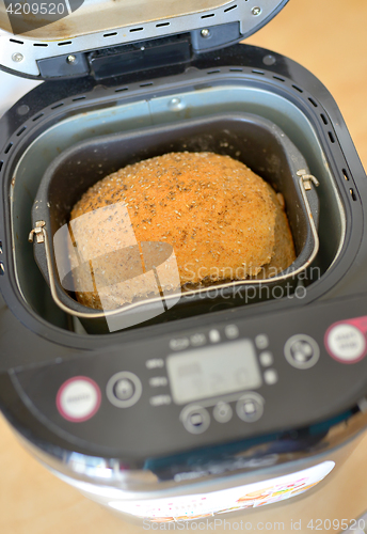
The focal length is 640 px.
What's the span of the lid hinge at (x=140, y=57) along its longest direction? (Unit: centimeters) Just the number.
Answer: 7.2
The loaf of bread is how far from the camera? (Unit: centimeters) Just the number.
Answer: 42.5
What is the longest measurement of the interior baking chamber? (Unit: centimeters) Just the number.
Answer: 22.5
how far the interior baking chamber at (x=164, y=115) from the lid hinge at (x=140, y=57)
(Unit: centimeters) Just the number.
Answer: 4.5
